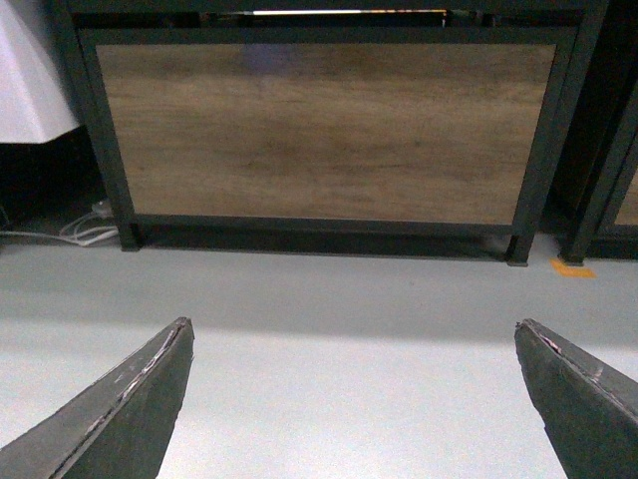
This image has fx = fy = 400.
Operator: Range to the panel at x=329, y=131?
Robot: 89.3 centimetres
Operator: Range to the surface at x=324, y=187?
Robot: 96.7 centimetres
Operator: Range to the surface at x=291, y=66?
Robot: 82.8 centimetres
